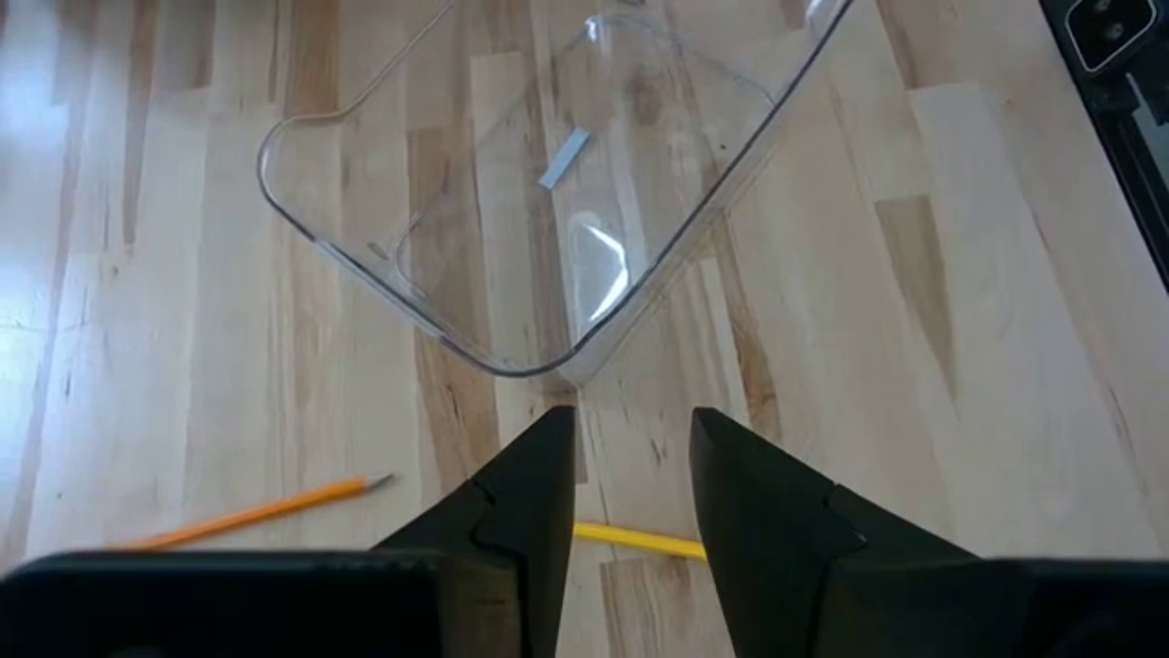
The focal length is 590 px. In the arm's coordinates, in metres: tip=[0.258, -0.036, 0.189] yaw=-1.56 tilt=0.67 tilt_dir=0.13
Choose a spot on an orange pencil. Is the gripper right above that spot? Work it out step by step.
Orange pencil: at (351, 487)
Where the gripper would land: (648, 494)
Gap right in the image ≈ -0.158 m
Gap up in the image ≈ 0.005 m
Image right, in the arm's axes = (cos(yaw), sin(yaw)) = (cos(-1.56), sin(-1.56)) = (0.011, -1.000)
Image up, in the arm's axes = (-sin(yaw), cos(yaw)) = (1.000, 0.011)
Move = gap right × image right + gap up × image up = -0.158 × (0.011, -1.000) + 0.005 × (1.000, 0.011) = (0.003, 0.158) m
Goal = tip + move = (0.258, -0.036) + (0.003, 0.158) = (0.261, 0.122) m
Distance to move = √(0.003² + 0.158²) = 0.158 m
Lined up (within 0.02 m)? 0.158 ≥ 0.02, so no
